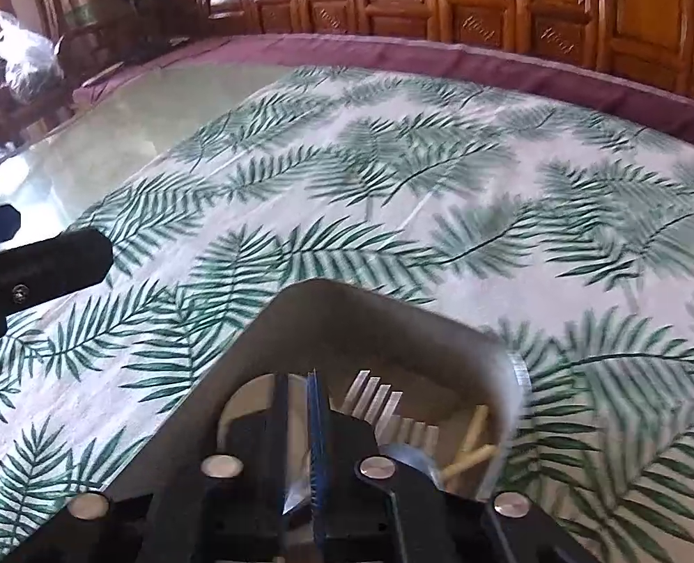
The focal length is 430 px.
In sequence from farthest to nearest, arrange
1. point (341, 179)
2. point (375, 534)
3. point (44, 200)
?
1. point (44, 200)
2. point (341, 179)
3. point (375, 534)

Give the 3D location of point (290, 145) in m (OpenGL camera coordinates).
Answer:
(-0.055, 0.137, -0.415)

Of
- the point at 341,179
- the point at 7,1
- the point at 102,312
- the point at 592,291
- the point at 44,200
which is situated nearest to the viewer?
the point at 592,291

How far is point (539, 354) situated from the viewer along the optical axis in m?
0.222

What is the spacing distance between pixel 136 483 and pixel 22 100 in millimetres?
1737

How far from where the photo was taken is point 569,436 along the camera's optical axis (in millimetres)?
185

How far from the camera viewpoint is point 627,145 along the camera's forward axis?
0.373 meters

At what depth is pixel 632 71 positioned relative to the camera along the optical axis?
787 mm

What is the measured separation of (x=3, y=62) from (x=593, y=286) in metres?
2.015

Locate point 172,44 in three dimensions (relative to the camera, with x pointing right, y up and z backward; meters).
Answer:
(-0.664, 0.942, -1.406)

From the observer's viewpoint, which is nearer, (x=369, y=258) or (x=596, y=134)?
(x=369, y=258)

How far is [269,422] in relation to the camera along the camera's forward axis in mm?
93

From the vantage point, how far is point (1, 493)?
0.171m

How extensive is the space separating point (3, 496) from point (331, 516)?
240 millimetres

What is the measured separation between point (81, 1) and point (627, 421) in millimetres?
1980

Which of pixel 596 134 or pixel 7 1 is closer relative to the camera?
pixel 596 134

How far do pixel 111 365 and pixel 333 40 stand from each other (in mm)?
1151

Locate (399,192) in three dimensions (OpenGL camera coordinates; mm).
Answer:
(43, 71, -338)

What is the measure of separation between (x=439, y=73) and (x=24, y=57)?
1.596m

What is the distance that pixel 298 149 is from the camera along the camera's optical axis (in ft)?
1.338

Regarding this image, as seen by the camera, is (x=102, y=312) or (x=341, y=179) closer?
(x=102, y=312)

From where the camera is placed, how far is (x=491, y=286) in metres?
0.261

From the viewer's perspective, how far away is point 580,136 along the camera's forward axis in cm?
38.7
